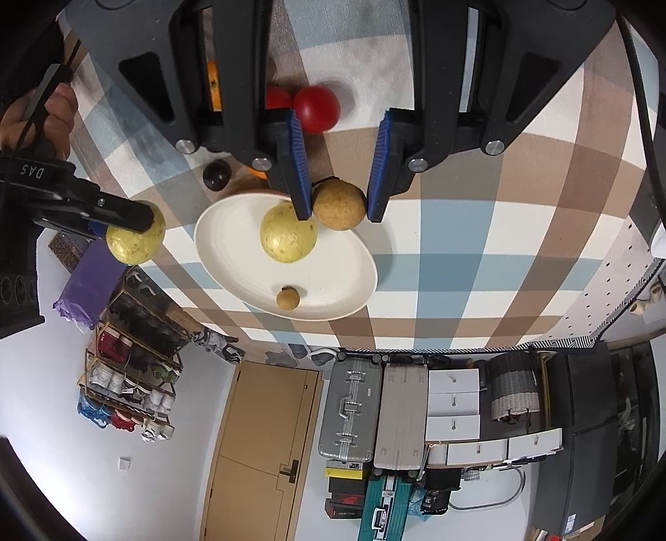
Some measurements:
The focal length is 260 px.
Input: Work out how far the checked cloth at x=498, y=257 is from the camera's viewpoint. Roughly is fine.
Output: I'd say 225 mm.
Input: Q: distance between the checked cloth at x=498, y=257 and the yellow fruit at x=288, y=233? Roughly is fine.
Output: That's roughly 204 mm.
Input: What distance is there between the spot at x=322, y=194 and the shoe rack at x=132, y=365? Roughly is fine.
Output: I'd say 1734 mm.
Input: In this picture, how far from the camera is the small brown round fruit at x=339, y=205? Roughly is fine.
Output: It's about 115 mm away.
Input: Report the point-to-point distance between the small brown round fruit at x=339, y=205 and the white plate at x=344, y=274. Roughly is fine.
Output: Around 169 mm.
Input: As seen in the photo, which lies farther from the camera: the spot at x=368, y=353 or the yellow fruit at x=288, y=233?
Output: the spot at x=368, y=353
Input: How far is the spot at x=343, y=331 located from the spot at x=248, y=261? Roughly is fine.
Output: About 197 mm.
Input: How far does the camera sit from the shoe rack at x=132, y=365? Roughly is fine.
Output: Roughly 1135 mm.
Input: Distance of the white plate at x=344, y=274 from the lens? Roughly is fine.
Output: Depth: 281 mm.
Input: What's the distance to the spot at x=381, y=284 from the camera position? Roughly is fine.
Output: It's about 293 mm away.
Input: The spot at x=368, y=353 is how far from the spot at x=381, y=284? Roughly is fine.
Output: They're about 1425 mm apart.
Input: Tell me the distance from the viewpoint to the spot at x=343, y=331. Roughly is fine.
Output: I'd estimate 412 mm.
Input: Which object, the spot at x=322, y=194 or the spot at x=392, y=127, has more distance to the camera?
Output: My answer is the spot at x=322, y=194.
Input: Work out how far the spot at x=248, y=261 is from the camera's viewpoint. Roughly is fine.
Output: Somewhere near 292 mm.
